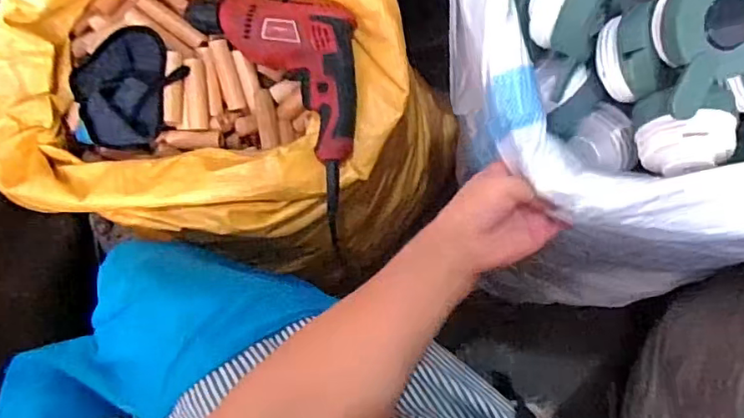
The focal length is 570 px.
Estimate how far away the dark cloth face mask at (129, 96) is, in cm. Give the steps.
Endpoints: (129, 25), (129, 152)
Physical size ≈ 14.3 cm
Size in the image = 152 - 25 = 127 px
Distance = focal length · physical size / size in the image = 570 · 14.3 / 127 = 64.2 cm
